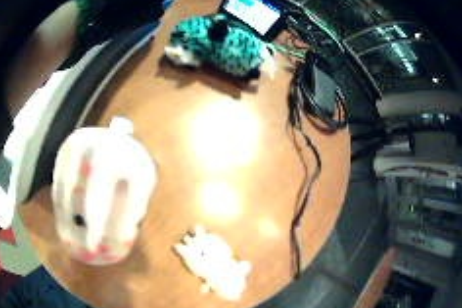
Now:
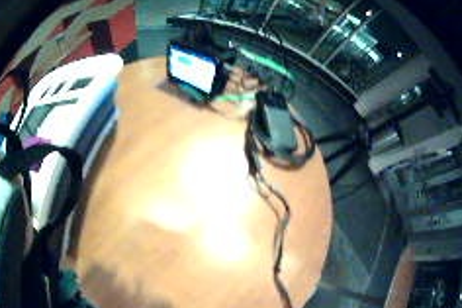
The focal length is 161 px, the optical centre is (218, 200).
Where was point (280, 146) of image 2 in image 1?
[322, 106]
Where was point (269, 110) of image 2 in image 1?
[317, 70]
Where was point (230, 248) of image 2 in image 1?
[258, 188]
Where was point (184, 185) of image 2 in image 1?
[224, 113]
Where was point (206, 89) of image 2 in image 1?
[261, 31]
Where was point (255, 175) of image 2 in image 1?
[294, 123]
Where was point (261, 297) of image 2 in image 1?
[275, 248]
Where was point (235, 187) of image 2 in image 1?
[273, 130]
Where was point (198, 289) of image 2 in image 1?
[218, 227]
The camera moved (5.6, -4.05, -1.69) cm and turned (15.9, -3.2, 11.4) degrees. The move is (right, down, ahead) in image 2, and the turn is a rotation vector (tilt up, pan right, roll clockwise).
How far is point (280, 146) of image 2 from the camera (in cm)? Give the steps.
Match in image 1: (322, 106)
Lens distortion: too large to triangulate
Estimated depth ≈ 27.1 cm
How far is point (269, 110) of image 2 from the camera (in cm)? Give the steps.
Match in image 1: (317, 70)
Lens distortion: too large to triangulate
Estimated depth ≈ 27.4 cm
